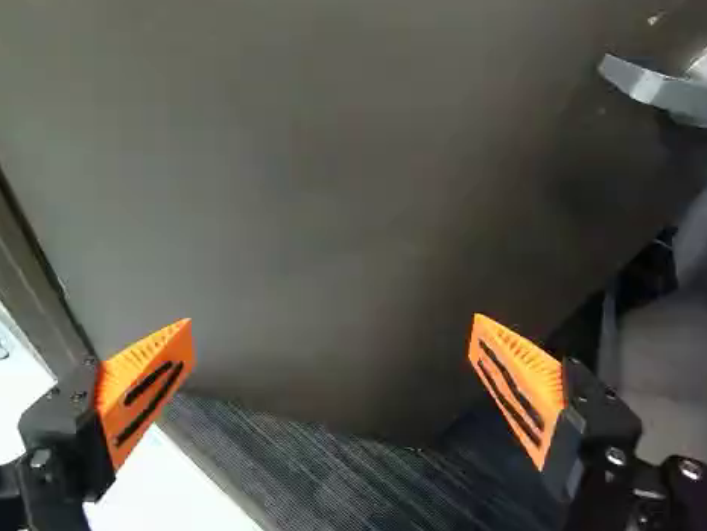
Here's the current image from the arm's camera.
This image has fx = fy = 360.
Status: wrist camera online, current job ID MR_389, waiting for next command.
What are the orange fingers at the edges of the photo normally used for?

They are normally used for gripping and picking up objects.

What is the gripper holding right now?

The gripper isn't holding anything.

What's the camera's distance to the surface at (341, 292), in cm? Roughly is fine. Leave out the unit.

58

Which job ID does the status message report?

The status message reports job ID MR_389.

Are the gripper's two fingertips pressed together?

No, the two fingertips are wide apart.

